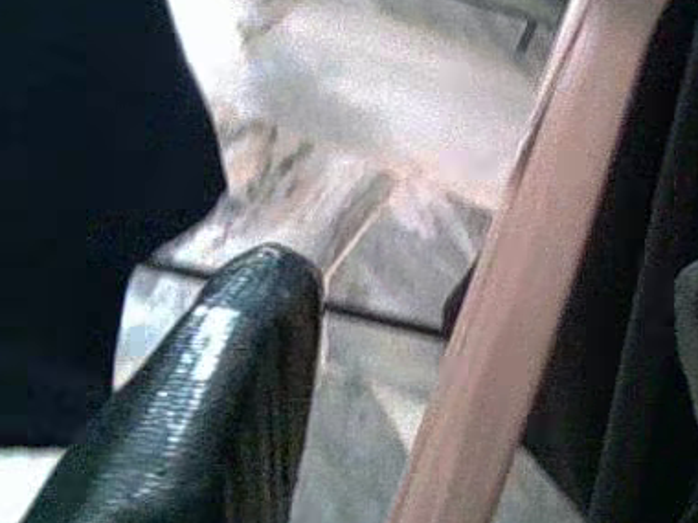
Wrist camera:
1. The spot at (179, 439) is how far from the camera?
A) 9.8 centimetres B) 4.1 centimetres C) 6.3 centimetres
C
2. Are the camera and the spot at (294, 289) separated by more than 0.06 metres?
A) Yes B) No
A
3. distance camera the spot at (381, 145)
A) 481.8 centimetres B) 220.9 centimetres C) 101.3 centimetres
C
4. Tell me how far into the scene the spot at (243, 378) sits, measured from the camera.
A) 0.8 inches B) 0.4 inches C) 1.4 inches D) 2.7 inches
D
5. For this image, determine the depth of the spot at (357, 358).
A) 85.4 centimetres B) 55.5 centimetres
A
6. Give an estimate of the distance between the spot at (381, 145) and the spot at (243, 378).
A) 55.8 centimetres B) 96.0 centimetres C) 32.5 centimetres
B
